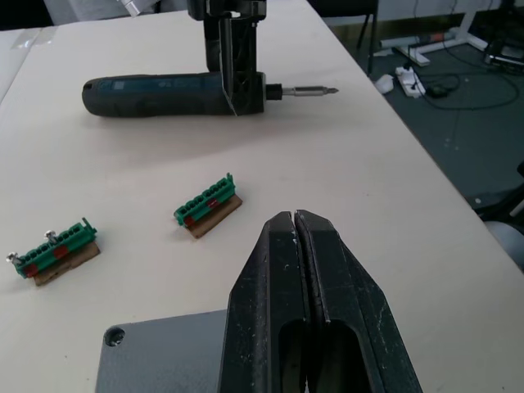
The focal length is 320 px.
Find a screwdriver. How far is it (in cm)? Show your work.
Position in the image: (132, 96)
Opposite edges: (82, 96), (337, 90)
Size in pixels = √((337 − 82)² + (96 − 90)²) = 255 px
True size ≈ 23.8 cm
Distance = focal length × true size ÷ size in pixels = 320 × 23.8 ÷ 255 = 29.9 cm
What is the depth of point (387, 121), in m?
0.281
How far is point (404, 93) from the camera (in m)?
1.341
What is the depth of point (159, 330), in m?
0.124
